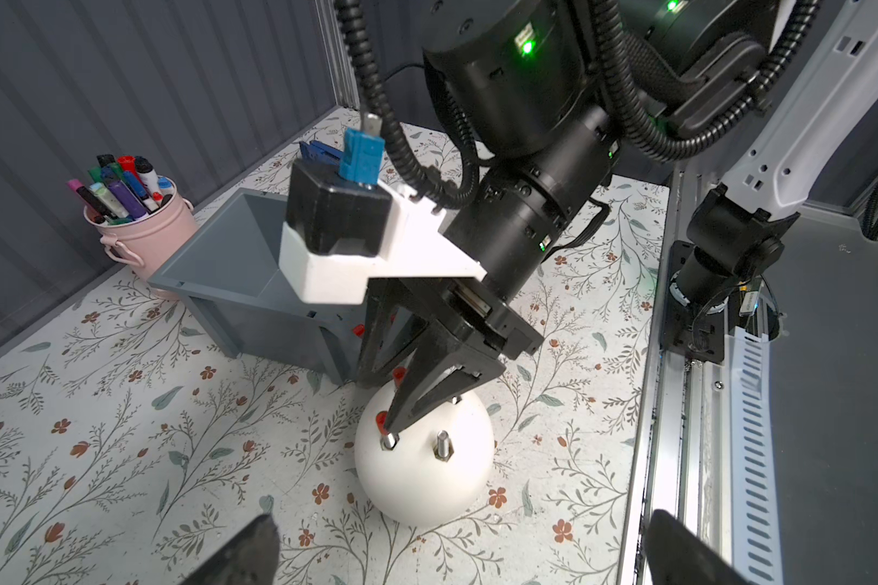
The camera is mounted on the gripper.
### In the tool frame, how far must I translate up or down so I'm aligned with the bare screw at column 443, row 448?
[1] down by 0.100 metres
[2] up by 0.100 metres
1

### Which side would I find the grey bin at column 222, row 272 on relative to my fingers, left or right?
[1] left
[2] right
1

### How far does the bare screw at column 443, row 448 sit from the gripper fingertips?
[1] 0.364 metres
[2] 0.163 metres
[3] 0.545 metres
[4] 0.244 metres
2

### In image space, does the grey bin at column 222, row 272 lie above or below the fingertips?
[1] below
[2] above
2

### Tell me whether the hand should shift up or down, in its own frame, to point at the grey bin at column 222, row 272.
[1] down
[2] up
1

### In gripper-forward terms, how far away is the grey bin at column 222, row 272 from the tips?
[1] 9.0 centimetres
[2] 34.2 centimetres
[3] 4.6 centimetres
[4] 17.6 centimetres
2

